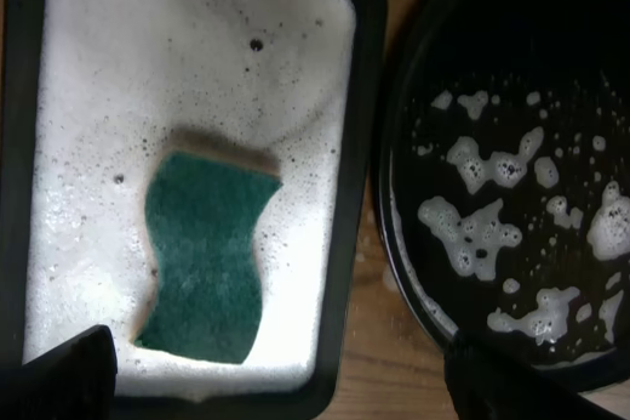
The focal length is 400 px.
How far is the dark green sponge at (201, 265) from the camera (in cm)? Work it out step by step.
Real size: about 11.4 cm
Edge pixels: (188, 357), (217, 163)
Apparent size = sqrt((217 - 188)^2 + (357 - 163)^2) = 196 px
Depth = focal length * real size / apparent size = 400 * 11.4 / 196 = 23.3 cm
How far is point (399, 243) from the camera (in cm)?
27.2
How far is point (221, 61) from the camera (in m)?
0.226
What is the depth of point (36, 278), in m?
0.216
